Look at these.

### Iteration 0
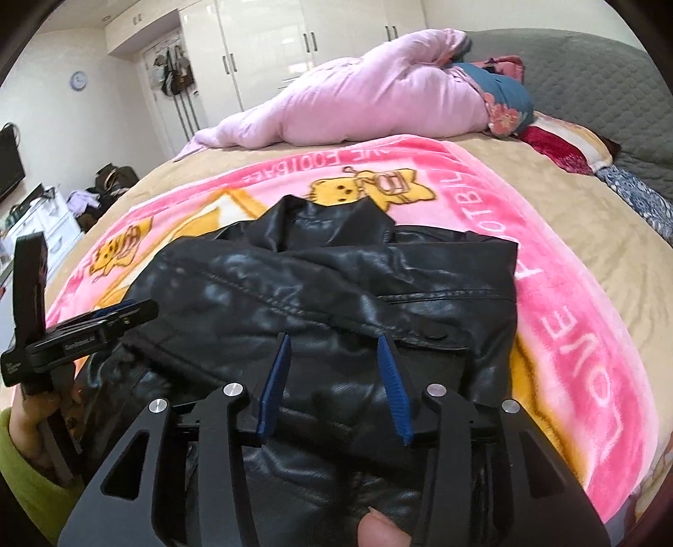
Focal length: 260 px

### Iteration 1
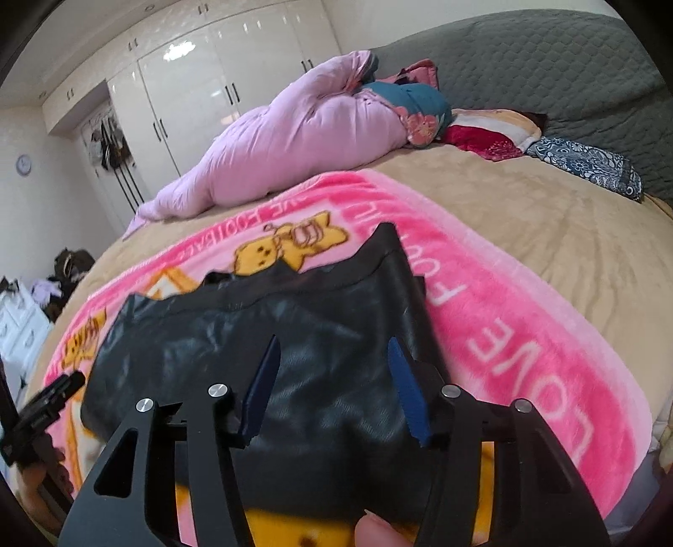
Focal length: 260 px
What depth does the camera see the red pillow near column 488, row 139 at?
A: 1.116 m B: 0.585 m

B: 0.585 m

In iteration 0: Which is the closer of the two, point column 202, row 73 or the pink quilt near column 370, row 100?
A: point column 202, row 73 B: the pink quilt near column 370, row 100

B: the pink quilt near column 370, row 100

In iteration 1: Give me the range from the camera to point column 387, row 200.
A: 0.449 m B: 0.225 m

A: 0.449 m

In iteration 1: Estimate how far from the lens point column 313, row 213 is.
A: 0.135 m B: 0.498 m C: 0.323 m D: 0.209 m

B: 0.498 m

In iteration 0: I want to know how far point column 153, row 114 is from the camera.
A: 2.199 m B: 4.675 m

A: 2.199 m

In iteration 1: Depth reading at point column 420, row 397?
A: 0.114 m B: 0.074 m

B: 0.074 m

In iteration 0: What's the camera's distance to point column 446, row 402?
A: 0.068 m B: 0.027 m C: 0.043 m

A: 0.068 m

